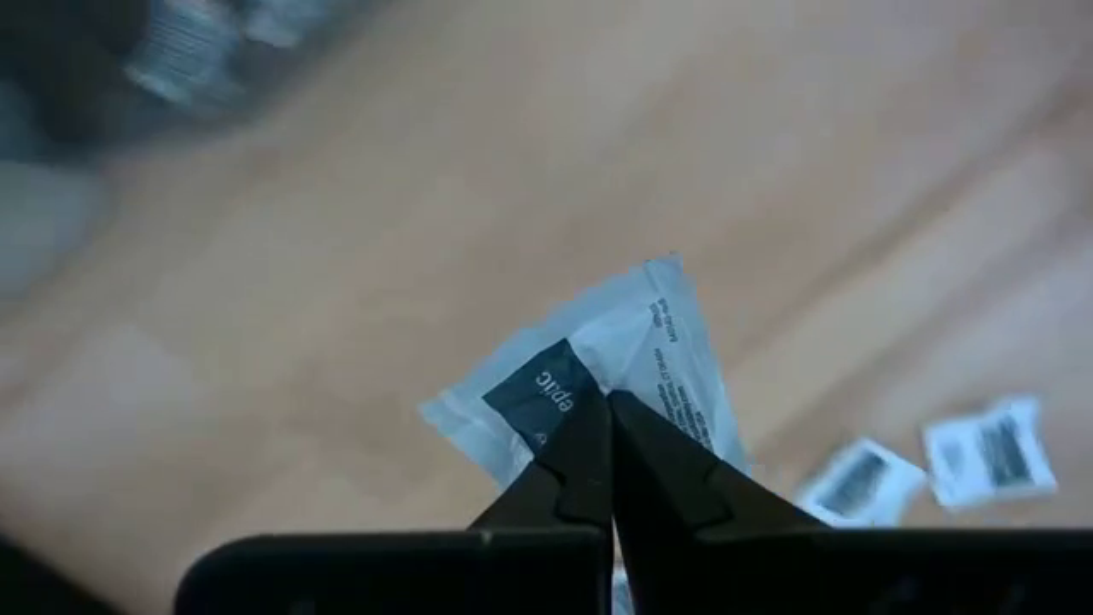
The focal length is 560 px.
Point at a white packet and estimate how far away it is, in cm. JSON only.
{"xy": [984, 450], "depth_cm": 27.2}
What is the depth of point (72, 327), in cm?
22.0
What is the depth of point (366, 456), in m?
0.248
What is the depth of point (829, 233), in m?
0.233
